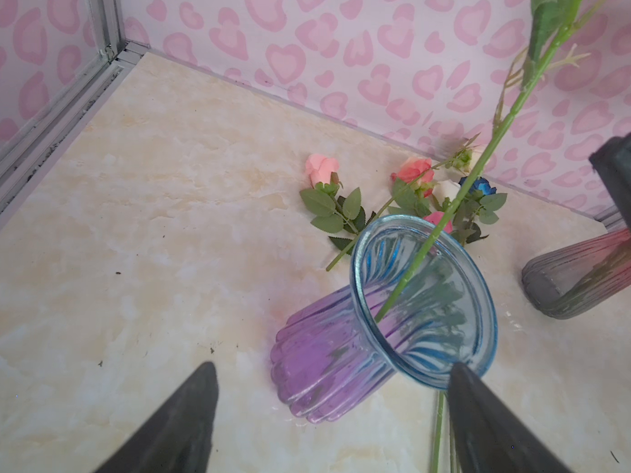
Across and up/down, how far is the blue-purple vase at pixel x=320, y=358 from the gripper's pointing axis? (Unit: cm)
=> 0.6 to the left, 12.3 down
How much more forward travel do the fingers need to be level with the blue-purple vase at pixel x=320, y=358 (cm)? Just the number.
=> 10.5
